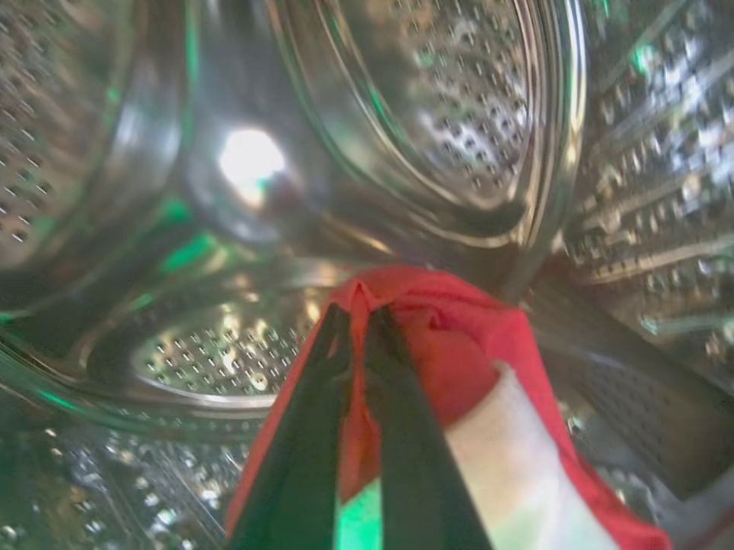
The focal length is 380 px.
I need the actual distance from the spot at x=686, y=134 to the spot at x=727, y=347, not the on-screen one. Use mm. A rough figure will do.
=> about 108 millimeters
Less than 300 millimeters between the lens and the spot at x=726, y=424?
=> yep
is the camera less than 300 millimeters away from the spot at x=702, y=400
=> yep
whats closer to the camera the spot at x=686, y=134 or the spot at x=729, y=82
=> the spot at x=729, y=82
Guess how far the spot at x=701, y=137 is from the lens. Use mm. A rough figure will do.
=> about 177 millimeters
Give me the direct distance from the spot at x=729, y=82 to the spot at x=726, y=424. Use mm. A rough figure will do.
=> about 157 millimeters
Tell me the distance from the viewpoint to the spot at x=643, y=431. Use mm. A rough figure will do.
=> about 198 millimeters
